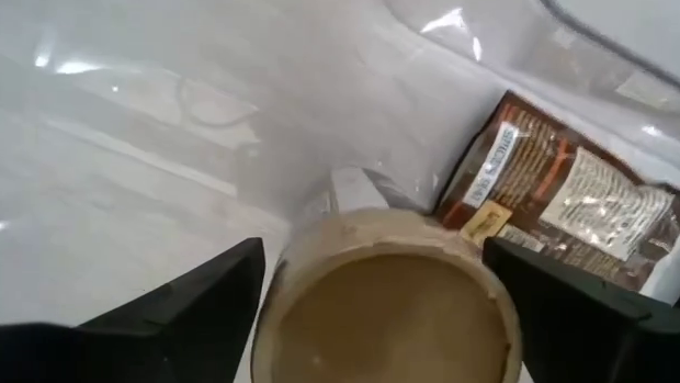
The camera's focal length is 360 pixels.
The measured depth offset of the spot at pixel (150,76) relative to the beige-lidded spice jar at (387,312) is 7.4 centimeters.
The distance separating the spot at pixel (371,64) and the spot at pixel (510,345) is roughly 13.6 centimeters.
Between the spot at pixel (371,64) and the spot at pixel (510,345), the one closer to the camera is the spot at pixel (510,345).
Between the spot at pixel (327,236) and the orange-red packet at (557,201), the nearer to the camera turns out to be the spot at pixel (327,236).
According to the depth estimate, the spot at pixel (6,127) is 17.6 centimeters from the camera.
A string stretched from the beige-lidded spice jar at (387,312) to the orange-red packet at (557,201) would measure 13.1 centimeters.
